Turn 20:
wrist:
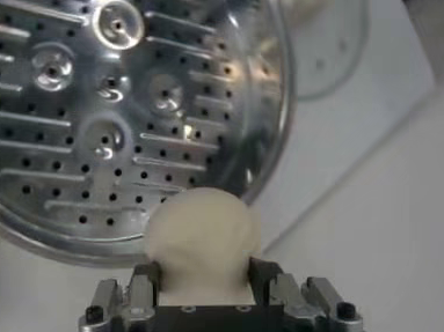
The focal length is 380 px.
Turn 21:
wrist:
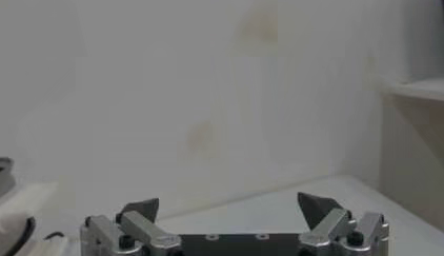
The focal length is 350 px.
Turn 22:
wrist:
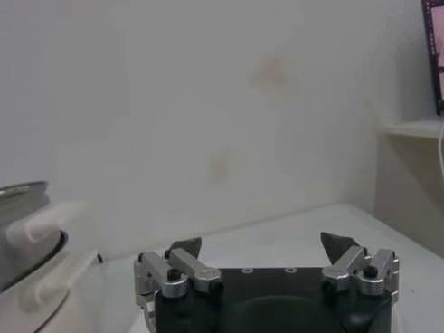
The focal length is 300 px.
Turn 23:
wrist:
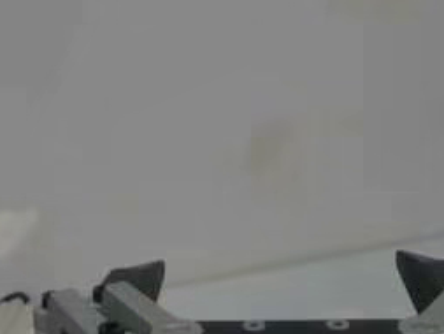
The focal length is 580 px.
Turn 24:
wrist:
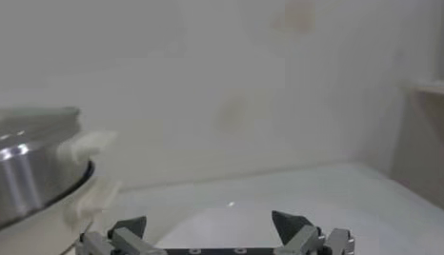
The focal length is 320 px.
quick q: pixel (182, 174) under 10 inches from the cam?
no

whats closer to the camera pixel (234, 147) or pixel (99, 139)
Pixel (99, 139) is nearer.

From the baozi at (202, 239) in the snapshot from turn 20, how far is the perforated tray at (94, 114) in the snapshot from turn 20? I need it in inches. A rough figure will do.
Best guess: 7 inches.

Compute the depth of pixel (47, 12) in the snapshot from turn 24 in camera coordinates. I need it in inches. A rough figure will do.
I'd say 23 inches.

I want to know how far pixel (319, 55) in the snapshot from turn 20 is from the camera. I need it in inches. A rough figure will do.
Roughly 24 inches from the viewpoint.

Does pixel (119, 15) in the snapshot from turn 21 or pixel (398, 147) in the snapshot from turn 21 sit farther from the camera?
Pixel (398, 147) in the snapshot from turn 21 is more distant.

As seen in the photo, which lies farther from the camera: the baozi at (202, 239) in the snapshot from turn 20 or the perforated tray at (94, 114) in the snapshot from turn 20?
The perforated tray is farther.

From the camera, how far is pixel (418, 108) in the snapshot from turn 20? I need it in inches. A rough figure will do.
About 29 inches.

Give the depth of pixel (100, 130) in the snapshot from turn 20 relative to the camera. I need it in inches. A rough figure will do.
Estimated at 13 inches.

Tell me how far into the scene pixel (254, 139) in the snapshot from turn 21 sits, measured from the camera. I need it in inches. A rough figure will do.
I'd estimate 27 inches.

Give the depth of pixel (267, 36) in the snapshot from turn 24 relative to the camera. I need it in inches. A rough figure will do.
Roughly 26 inches.

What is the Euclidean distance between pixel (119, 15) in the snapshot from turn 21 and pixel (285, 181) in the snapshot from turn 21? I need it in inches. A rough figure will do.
It comes to 18 inches.

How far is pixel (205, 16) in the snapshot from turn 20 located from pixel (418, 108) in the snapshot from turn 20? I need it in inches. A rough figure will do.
Straight line: 20 inches.

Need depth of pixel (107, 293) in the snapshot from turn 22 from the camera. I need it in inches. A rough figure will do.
Maybe 21 inches.

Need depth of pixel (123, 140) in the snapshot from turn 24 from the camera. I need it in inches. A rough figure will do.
It's 26 inches away.

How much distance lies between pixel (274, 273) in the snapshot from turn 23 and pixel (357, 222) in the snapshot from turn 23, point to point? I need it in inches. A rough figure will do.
About 5 inches, straight-line.

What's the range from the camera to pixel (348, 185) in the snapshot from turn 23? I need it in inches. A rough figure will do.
Roughly 26 inches.

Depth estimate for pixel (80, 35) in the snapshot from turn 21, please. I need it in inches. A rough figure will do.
24 inches from the camera.

